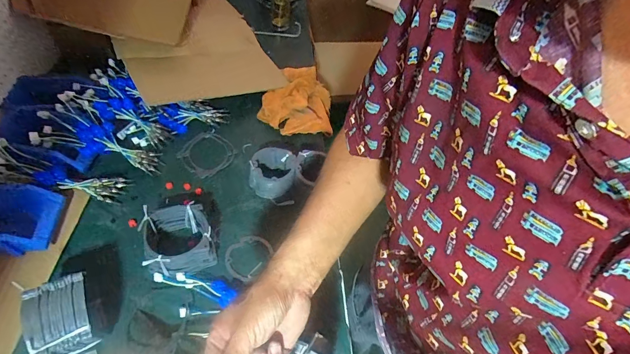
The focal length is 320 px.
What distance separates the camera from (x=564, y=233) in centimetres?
16.1

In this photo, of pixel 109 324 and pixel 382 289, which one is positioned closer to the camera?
pixel 382 289

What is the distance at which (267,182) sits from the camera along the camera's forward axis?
0.717 metres

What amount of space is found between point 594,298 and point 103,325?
0.675 meters

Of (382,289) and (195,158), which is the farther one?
(195,158)

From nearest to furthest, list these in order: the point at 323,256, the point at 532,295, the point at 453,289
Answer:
1. the point at 532,295
2. the point at 453,289
3. the point at 323,256

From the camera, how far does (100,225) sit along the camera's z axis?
65.2 centimetres

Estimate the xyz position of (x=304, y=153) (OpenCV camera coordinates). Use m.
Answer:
(-0.025, -0.057, 0.761)

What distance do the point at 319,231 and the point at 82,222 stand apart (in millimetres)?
549

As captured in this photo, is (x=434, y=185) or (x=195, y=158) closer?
(x=434, y=185)

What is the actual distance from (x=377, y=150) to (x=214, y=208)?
1.565 feet

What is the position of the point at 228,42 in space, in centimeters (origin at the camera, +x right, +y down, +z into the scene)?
(-27.8, -43.2, 102.2)

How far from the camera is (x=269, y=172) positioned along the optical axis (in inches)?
32.13

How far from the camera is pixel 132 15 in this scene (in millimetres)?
1174

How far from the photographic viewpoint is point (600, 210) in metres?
0.144

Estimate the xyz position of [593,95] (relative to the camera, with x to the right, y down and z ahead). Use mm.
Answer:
(130, -38, 149)

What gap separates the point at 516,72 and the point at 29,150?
0.845 metres

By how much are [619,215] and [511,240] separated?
0.054 metres

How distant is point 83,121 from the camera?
716 millimetres

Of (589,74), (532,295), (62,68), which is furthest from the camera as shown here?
(62,68)

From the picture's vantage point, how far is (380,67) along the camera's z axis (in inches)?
12.08

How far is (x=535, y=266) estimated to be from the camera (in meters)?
0.182

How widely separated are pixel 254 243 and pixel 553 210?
60.7 centimetres
